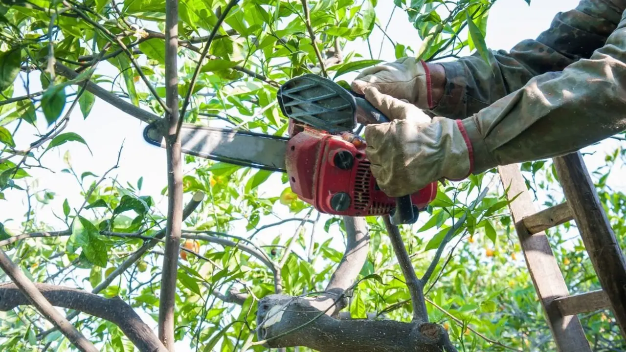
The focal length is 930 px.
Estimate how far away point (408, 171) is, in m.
1.453
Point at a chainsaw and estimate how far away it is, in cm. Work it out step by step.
Position in the image: (311, 151)
Opposite edges: (148, 126), (436, 189)
Apparent size = √((436 − 148)² + (189 − 126)²) = 295 px
Actual size ≈ 51.0 cm
Depth = focal length × actual size ÷ apparent size = 930 × 51.0 ÷ 295 = 160.8 cm
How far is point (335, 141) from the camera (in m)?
1.602
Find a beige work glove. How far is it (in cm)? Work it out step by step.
Position in the image: (413, 147)
Opposite edges: (365, 127), (470, 172)
Apparent size = √((470 − 365)² + (172 − 127)²) = 114 px
Actual size ≈ 17.9 cm
Depth = focal length × actual size ÷ apparent size = 930 × 17.9 ÷ 114 = 146.0 cm
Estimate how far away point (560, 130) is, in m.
1.385
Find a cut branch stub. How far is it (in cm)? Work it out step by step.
Position in the image: (341, 334)
Opposite edges: (257, 319), (450, 343)
Apparent size = √((450 − 257)² + (343 − 319)²) = 194 px
Actual size ≈ 31.9 cm
Depth = focal length × actual size ÷ apparent size = 930 × 31.9 ÷ 194 = 152.9 cm
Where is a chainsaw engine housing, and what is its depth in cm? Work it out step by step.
Position in the image: (339, 176)
Opposite edges: (286, 151), (420, 209)
Apparent size = √((420 − 286)² + (209 − 151)²) = 146 px
Actual size ≈ 25.3 cm
Depth = focal length × actual size ÷ apparent size = 930 × 25.3 ÷ 146 = 161.2 cm
